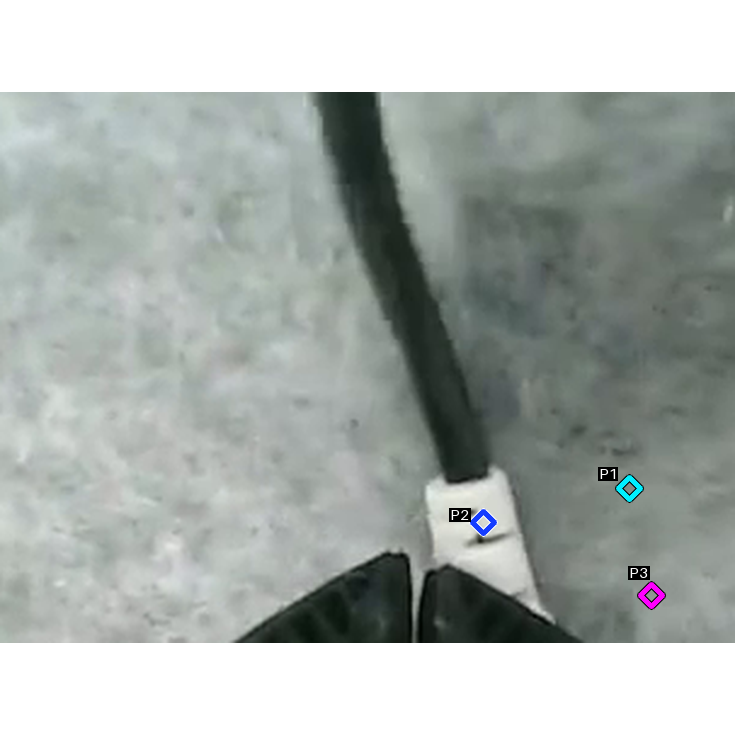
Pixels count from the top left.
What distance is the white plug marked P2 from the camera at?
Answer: 4.8 in
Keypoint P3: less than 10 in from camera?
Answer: yes
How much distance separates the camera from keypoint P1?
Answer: 4.8 in
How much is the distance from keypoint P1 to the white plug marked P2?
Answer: 0.7 in
